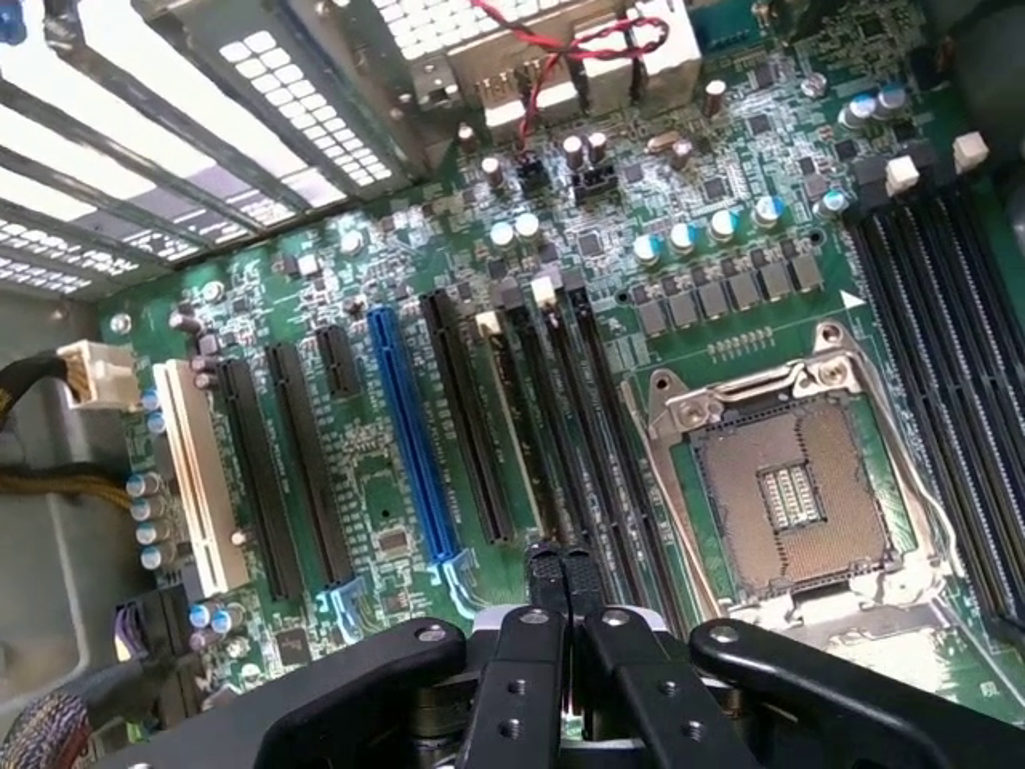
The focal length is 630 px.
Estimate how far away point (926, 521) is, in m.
0.20
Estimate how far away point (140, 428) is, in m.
0.24
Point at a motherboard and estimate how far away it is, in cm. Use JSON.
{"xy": [628, 340], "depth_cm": 21.6}
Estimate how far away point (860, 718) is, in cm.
8.1
